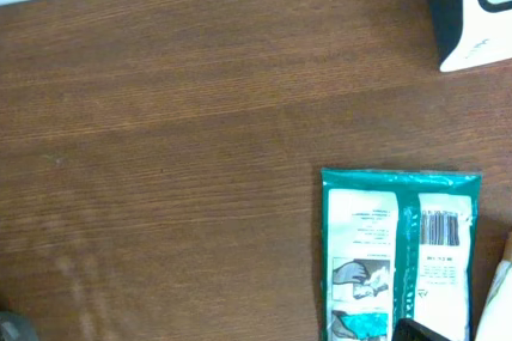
the barcode grasp width: 3 centimeters
measured depth of the barcode: 34 centimeters
distance from the green packet at (400, 215) to the barcode at (437, 221): 3 centimeters
